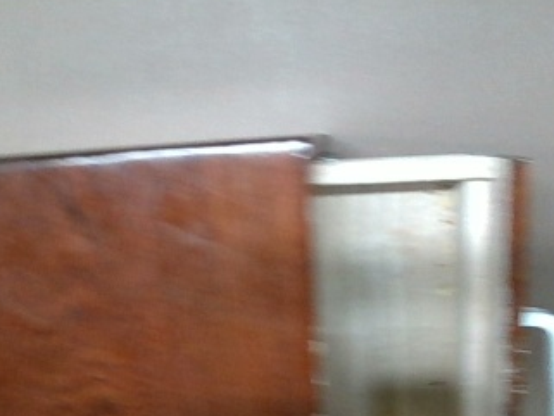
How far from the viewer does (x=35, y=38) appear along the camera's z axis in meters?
0.498

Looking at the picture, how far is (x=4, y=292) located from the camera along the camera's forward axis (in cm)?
30.0

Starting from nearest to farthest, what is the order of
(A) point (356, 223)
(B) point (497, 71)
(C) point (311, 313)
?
1. (C) point (311, 313)
2. (A) point (356, 223)
3. (B) point (497, 71)

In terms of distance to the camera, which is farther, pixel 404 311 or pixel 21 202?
pixel 404 311

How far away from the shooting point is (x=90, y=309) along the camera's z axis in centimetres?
29.7

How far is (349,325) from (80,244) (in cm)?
15.9

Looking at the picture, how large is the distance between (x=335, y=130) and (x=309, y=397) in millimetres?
238

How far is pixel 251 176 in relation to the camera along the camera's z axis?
0.284m

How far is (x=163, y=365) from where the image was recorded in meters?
0.297

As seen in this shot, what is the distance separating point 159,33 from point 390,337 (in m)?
0.273

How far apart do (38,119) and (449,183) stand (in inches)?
12.40

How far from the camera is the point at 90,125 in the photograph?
0.501 m

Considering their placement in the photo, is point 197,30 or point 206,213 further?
point 197,30

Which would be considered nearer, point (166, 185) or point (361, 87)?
point (166, 185)

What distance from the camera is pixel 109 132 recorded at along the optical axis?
500 mm

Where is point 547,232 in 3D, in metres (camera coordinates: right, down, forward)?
(0.190, 0.018, 0.476)

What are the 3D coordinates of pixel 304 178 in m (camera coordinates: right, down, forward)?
(0.011, -0.012, 0.282)

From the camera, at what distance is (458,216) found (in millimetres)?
346

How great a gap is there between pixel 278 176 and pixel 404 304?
0.128 m

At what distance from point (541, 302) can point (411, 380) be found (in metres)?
0.162

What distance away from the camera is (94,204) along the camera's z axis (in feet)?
0.958

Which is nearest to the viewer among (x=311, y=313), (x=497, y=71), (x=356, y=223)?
(x=311, y=313)

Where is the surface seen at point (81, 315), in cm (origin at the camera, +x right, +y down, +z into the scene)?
(-8.9, 4.9, 29.8)
